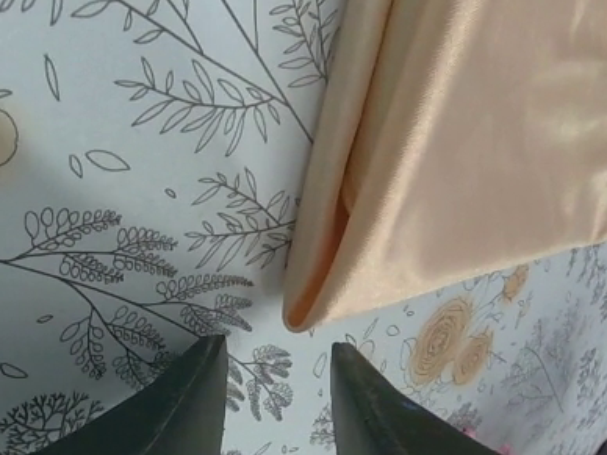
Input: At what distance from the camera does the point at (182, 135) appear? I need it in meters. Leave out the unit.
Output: 0.12
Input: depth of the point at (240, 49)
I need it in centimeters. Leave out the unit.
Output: 13
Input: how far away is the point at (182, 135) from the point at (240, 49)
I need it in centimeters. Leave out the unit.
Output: 2
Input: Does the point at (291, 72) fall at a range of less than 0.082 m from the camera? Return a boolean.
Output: false
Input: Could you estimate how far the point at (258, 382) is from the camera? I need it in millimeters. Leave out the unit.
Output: 170
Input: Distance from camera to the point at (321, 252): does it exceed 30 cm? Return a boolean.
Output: false
